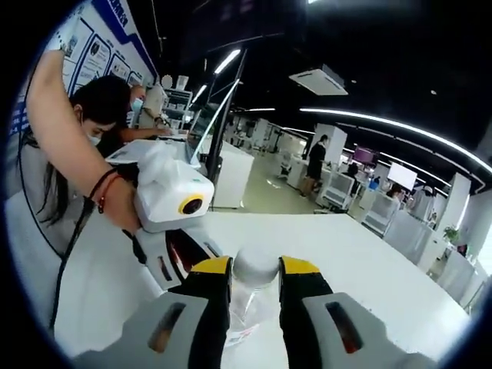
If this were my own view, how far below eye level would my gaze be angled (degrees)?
18

